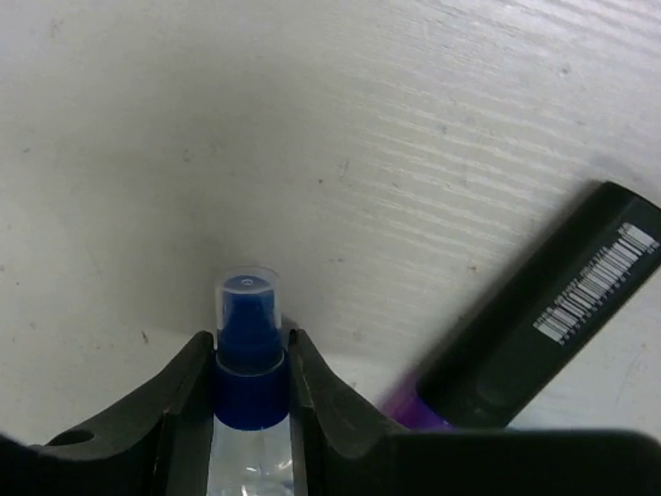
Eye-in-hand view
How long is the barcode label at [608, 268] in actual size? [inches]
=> close to 1.3 in
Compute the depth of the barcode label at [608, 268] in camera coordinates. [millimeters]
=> About 117 mm from the camera.
